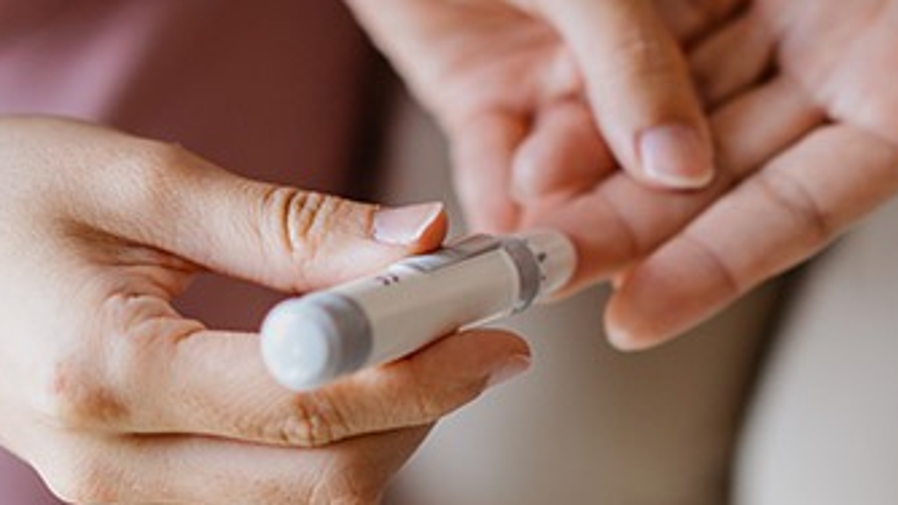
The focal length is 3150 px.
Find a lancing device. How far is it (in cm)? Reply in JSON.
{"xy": [412, 304], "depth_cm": 67.1}
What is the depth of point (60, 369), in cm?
68.7
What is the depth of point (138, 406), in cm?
69.0
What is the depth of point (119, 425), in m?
0.697
